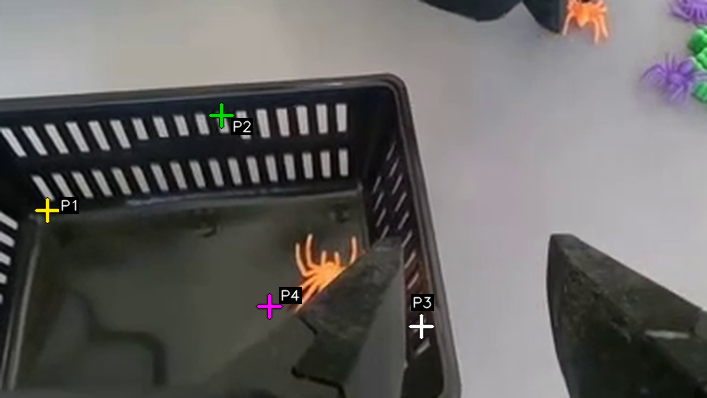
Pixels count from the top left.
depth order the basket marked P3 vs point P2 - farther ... point P2
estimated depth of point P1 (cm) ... 23.4
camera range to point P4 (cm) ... 21.9
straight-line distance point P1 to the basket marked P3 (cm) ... 14.8
